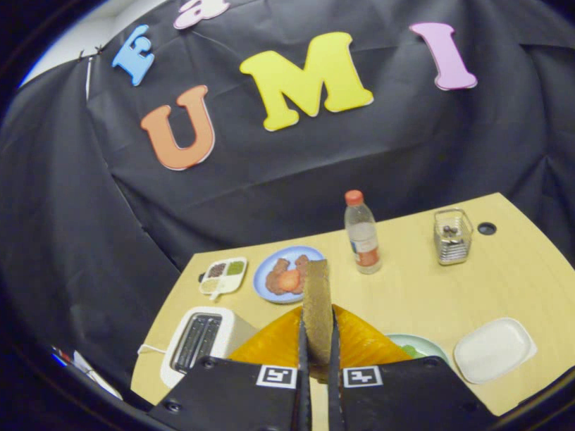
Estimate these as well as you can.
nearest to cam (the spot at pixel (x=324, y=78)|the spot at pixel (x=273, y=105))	the spot at pixel (x=324, y=78)
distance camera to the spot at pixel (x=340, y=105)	59.2 cm
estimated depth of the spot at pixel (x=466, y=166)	59.7 cm
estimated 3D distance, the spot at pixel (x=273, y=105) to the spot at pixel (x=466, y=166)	71.0 cm
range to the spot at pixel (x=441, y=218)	53.2 cm
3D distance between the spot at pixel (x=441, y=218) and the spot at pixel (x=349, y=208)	32.8 cm
